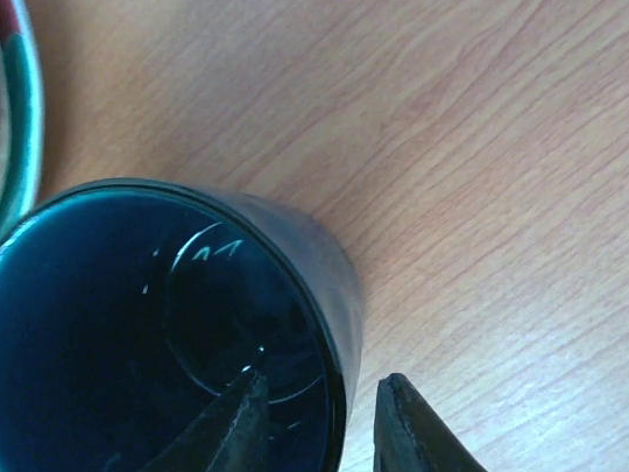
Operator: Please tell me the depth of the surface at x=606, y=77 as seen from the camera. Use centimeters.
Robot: Maybe 15.0 centimeters.
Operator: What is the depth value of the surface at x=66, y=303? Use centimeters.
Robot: It's 12.7 centimeters away.
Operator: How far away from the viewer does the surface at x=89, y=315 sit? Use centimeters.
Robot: Depth: 13.7 centimeters.
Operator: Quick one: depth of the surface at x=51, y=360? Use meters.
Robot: I'd estimate 0.124 meters.
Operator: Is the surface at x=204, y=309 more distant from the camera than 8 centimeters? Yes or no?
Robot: Yes.
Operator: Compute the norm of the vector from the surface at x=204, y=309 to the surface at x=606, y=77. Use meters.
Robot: Straight line: 0.159 meters.
